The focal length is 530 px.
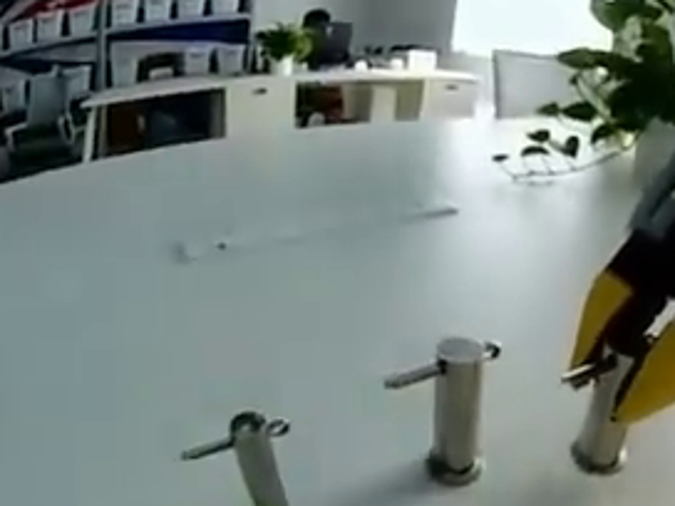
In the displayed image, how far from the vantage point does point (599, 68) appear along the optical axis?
67.7 centimetres

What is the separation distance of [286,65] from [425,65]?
118.9 cm

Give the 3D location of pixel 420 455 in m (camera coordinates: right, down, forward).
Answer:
(0.036, 0.096, 0.236)

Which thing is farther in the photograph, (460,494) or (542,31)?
(542,31)

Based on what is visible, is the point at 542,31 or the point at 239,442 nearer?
the point at 239,442

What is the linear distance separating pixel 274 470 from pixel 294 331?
17.7cm

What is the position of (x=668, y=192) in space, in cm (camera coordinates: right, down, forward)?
(13.5, -2.9, 18.7)

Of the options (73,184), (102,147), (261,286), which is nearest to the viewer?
(261,286)

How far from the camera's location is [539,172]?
0.755 meters

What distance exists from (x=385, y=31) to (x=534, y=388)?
5.540 m

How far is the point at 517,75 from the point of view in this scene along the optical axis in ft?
5.308

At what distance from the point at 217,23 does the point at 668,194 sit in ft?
17.398

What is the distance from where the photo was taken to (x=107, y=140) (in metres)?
4.451

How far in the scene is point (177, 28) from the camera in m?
4.679

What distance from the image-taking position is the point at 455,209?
0.574 m

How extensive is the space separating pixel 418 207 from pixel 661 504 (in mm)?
441

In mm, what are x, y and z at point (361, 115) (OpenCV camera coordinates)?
(136, -1017, 3841)

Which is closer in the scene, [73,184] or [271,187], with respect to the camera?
[271,187]

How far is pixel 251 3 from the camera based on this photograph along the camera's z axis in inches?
189.61

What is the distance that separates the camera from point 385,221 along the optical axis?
0.540 meters

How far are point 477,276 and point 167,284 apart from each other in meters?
0.259

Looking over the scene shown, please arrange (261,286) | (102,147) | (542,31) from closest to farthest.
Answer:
1. (261,286)
2. (542,31)
3. (102,147)

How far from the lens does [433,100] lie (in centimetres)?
332.2
